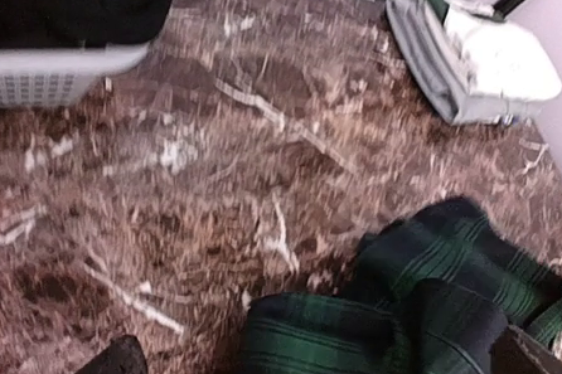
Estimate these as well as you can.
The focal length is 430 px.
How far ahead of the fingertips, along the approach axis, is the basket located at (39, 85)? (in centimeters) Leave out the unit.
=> 18.6
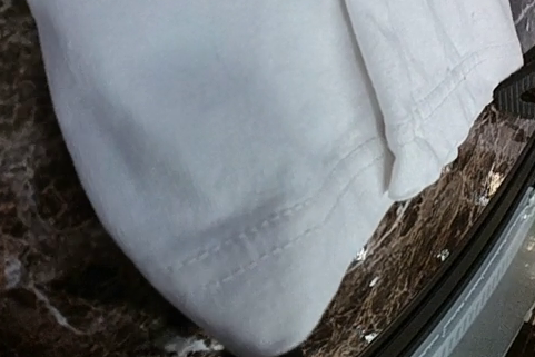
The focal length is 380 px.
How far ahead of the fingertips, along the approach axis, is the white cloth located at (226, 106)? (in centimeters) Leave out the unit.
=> 1.6
